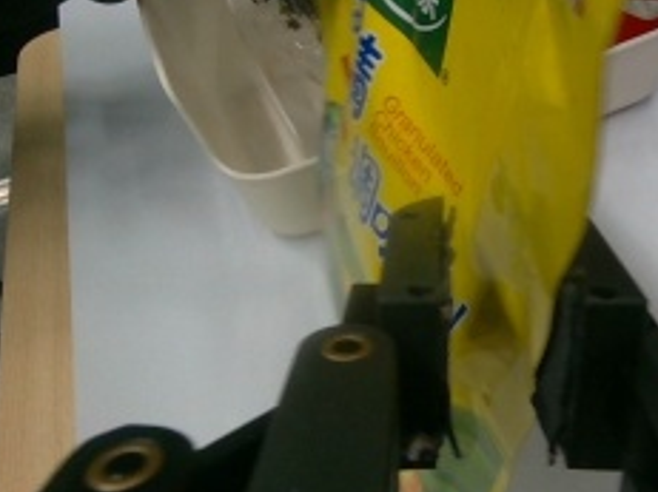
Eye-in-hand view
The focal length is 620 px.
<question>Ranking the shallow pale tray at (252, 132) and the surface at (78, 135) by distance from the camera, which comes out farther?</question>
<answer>Comparing the surface at (78, 135) and the shallow pale tray at (252, 132), the more distant object is the surface at (78, 135).</answer>
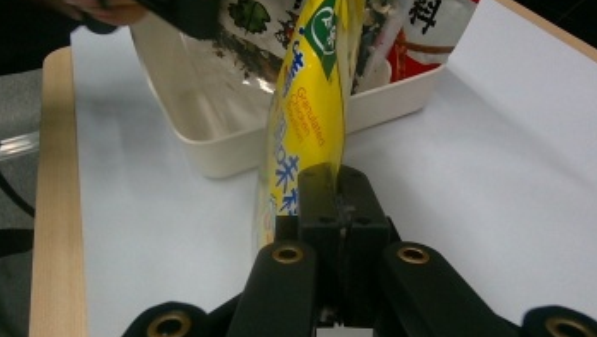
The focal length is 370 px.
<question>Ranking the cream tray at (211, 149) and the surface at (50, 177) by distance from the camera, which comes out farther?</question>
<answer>Comparing the surface at (50, 177) and the cream tray at (211, 149), the more distant object is the surface at (50, 177).</answer>
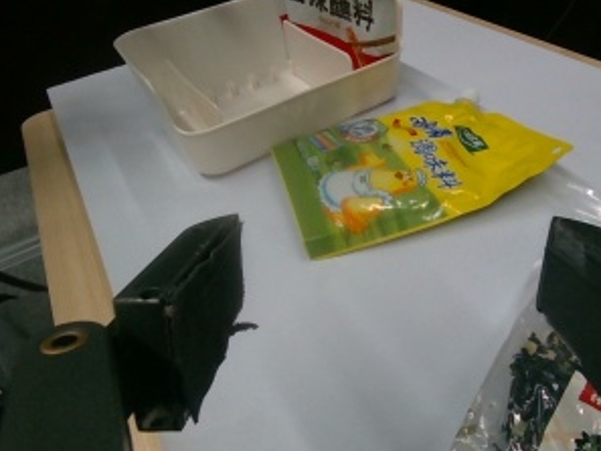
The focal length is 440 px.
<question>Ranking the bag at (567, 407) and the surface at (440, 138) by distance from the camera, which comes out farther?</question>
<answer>Comparing the surface at (440, 138) and the bag at (567, 407), the more distant object is the surface at (440, 138).</answer>
